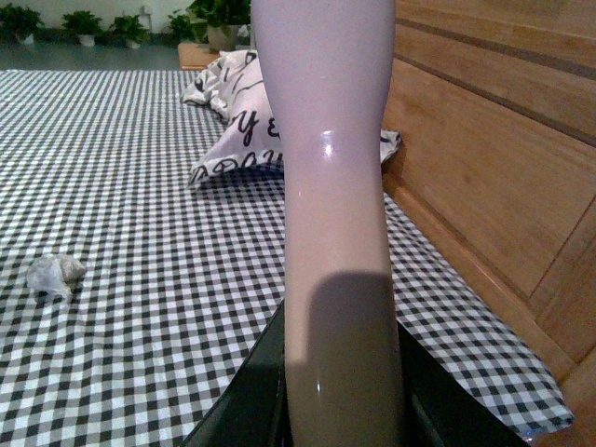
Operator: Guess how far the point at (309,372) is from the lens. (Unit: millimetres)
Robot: roughly 69 mm
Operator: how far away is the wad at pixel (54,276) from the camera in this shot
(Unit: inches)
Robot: roughly 18.0 in
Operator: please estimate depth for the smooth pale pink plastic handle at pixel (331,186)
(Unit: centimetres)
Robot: roughly 8.2 cm
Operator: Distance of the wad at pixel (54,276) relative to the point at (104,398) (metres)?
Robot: roughly 0.180 m
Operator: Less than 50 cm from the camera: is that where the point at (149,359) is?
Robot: yep
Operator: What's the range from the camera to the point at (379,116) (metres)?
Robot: roughly 0.094 m
